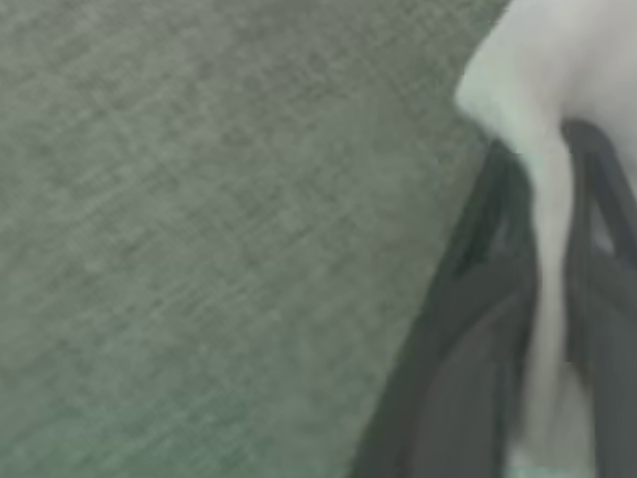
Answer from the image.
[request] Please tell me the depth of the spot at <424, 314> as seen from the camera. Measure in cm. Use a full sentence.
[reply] The range from the camera to the spot at <424, 314> is 7.8 cm.
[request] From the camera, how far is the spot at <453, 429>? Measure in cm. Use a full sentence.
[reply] From the viewpoint of this photo, the spot at <453, 429> is 6.8 cm away.
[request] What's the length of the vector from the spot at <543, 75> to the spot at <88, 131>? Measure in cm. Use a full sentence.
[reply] The spot at <88, 131> lies at a distance from the spot at <543, 75> of about 5.0 cm.
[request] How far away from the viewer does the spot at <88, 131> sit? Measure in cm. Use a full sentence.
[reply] The depth of the spot at <88, 131> is 9.8 cm.
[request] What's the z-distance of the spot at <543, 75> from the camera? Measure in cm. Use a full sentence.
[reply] The spot at <543, 75> lies at roughly 8.4 cm from the camera.
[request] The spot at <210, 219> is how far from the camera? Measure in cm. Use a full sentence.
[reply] The distance from the camera to the spot at <210, 219> is 9.7 cm.
